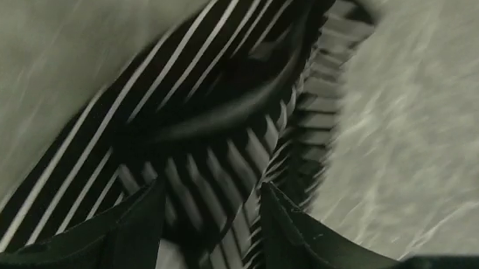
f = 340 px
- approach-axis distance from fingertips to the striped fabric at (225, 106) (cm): 6
